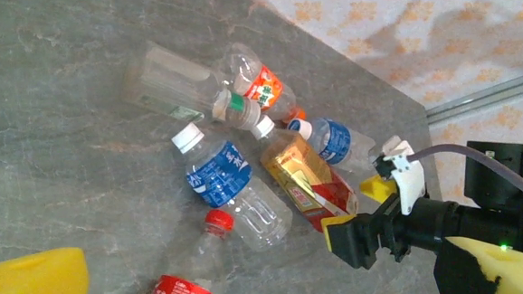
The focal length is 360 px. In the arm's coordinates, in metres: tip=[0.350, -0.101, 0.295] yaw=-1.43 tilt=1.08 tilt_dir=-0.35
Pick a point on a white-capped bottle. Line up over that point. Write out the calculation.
White-capped bottle: pixel (218, 173)
Spot straight below the gripper: (36, 279)
Offset right in the picture ≈ 0.134 m
Offset up in the picture ≈ 0.102 m
Picture right, in the arm's axes = (cos(yaw), sin(yaw)) = (cos(-1.43), sin(-1.43)) = (0.140, -0.990)
Picture up, in the arm's axes = (-sin(yaw), cos(yaw)) = (0.990, 0.140)
Move = offset right * picture right + offset up * picture up = 0.134 * (0.140, -0.990) + 0.102 * (0.990, 0.140) = (0.120, -0.118) m
Target = tip + move = (0.350, -0.101) + (0.120, -0.118) = (0.470, -0.219) m
Length of the move = sqrt(0.120^2 + (-0.118)^2) = 0.168 m
Lined up before moving (within 0.02 m)? 0.168 >= 0.02, so no
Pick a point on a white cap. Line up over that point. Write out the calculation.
White cap: pixel (185, 139)
Spot straight below the gripper: (36, 279)
Offset right in the picture ≈ 0.102 m
Offset up in the picture ≈ 0.137 m
Picture right, in the arm's axes = (cos(yaw), sin(yaw)) = (cos(-1.43), sin(-1.43)) = (0.140, -0.990)
Picture up, in the arm's axes = (-sin(yaw), cos(yaw)) = (0.990, 0.140)
Move = offset right * picture right + offset up * picture up = 0.102 * (0.140, -0.990) + 0.137 * (0.990, 0.140) = (0.150, -0.082) m
Target = tip + move = (0.350, -0.101) + (0.150, -0.082) = (0.500, -0.183) m
Length of the move = sqrt(0.150^2 + (-0.082)^2) = 0.171 m
Lined up before moving (within 0.02 m)? 0.171 >= 0.02, so no
